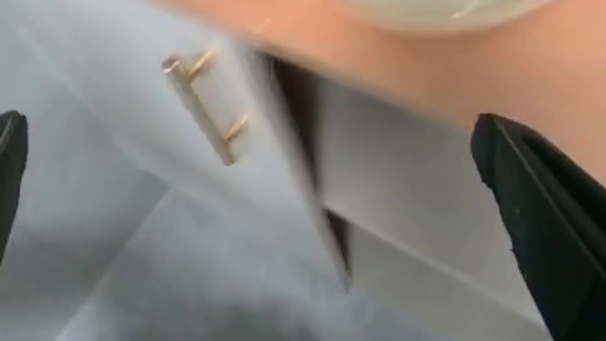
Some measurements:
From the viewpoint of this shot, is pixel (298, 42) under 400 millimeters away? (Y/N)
Y

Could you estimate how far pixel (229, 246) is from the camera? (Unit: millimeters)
1076 millimeters

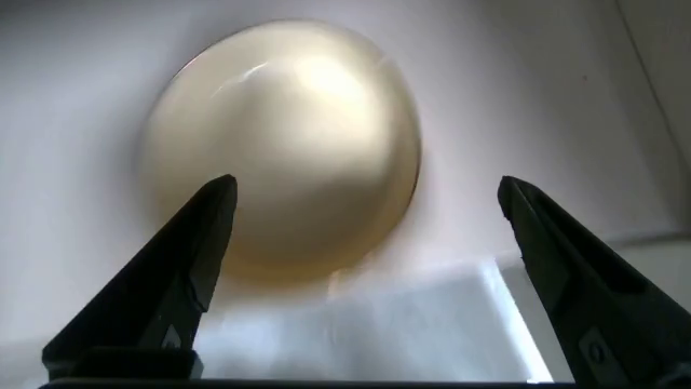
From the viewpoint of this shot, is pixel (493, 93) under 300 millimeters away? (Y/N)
Y

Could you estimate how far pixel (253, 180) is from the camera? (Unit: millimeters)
204 millimeters

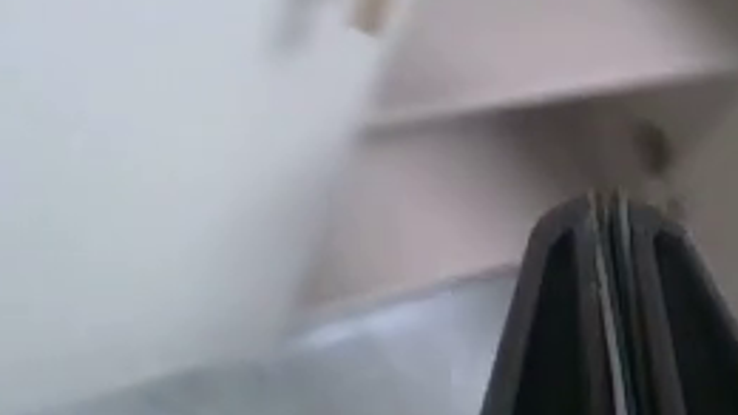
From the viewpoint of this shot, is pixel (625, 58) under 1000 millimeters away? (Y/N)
Y

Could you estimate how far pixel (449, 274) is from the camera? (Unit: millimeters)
862 millimeters

